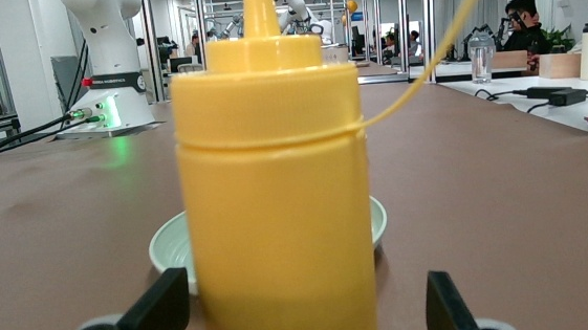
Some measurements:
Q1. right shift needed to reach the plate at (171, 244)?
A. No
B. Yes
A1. A

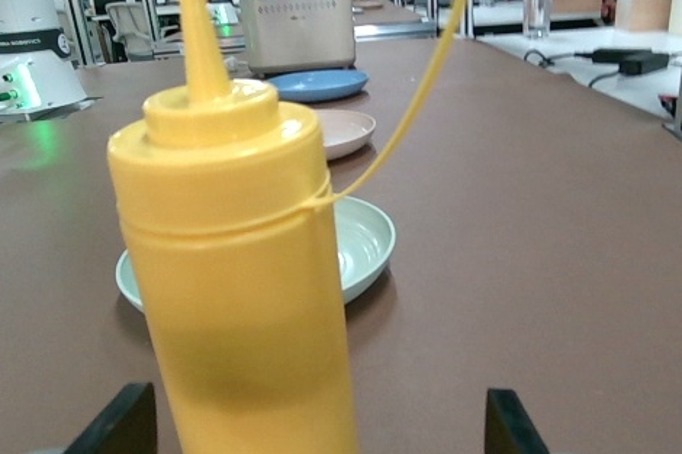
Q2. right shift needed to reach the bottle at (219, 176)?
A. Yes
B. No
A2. B

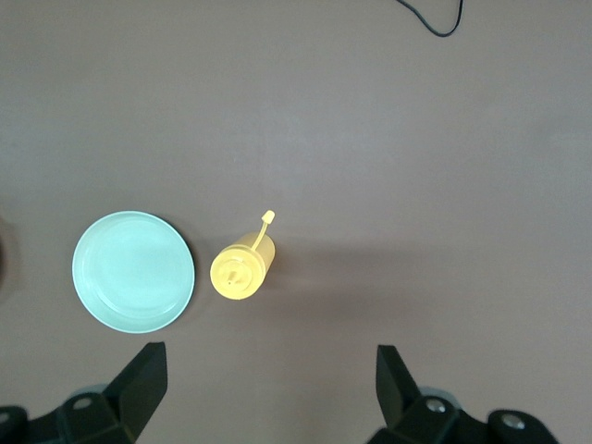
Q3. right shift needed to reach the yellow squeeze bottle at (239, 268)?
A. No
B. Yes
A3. A

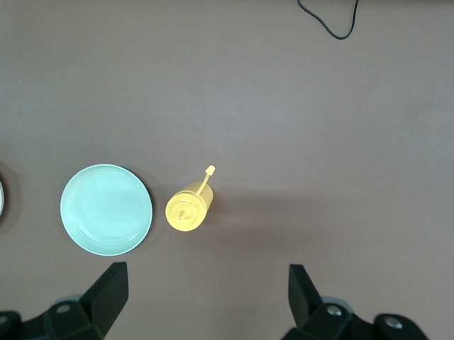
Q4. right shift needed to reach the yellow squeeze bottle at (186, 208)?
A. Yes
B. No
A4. B

